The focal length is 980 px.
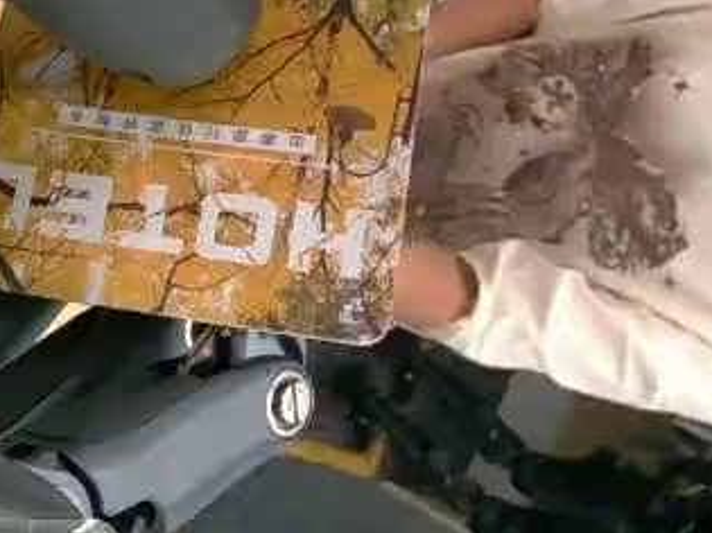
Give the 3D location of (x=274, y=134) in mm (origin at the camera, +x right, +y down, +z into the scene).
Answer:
(-10, -16, 116)

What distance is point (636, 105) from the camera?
2.958 ft

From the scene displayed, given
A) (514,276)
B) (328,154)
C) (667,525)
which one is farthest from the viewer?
(667,525)

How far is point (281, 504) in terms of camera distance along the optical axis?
2.379 meters

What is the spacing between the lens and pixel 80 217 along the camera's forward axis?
4.65 inches

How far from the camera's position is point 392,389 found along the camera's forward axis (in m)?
2.332

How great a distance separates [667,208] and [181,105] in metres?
0.806

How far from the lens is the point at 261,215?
0.117 meters

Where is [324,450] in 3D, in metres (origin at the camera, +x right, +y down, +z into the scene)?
(-0.085, 0.439, 2.406)

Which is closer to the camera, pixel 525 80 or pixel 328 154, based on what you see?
pixel 328 154

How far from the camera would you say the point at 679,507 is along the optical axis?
2.061m

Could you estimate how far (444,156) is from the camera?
3.253 feet

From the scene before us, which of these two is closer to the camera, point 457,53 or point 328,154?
point 328,154

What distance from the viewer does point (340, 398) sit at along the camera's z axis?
7.689ft

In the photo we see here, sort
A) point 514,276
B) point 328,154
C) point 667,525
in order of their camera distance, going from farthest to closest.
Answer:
point 667,525 → point 514,276 → point 328,154

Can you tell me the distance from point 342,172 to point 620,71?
854 millimetres

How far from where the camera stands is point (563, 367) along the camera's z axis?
2.747 ft

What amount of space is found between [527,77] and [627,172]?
0.140 m

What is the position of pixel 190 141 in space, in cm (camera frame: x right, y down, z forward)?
(-2.0, -1.5, 11.7)

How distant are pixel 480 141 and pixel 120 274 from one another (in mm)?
877

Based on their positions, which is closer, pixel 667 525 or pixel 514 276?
pixel 514 276
